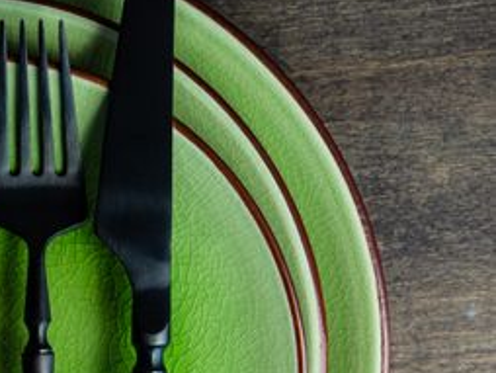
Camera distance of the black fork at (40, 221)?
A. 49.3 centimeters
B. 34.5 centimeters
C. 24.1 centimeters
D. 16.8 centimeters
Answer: A. 49.3 centimeters
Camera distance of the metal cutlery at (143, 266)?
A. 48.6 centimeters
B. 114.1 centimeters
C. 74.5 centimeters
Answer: A. 48.6 centimeters
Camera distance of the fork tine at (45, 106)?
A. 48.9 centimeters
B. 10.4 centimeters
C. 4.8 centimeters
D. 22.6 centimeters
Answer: A. 48.9 centimeters
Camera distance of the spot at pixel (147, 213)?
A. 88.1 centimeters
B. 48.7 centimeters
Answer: B. 48.7 centimeters
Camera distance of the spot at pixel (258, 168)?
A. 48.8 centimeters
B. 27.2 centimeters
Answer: A. 48.8 centimeters
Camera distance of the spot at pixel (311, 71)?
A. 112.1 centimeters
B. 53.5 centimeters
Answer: B. 53.5 centimeters
